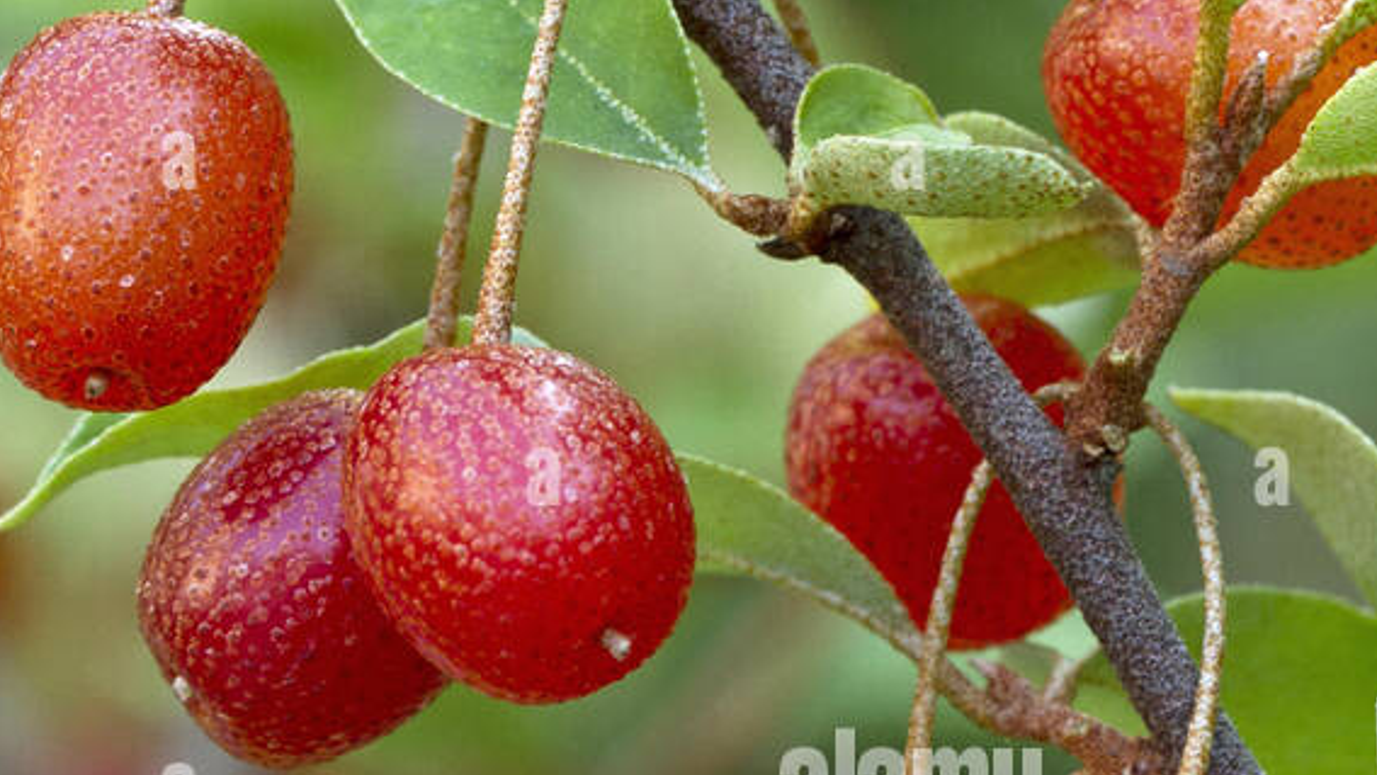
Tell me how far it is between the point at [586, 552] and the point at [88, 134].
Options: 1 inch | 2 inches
1 inch
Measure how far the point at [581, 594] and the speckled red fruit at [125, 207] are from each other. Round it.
1 inch.
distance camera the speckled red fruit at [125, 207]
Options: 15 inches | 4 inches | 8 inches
8 inches
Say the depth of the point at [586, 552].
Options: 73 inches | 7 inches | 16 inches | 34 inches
7 inches
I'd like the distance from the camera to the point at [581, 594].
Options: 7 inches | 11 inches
7 inches
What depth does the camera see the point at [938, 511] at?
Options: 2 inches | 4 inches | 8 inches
8 inches
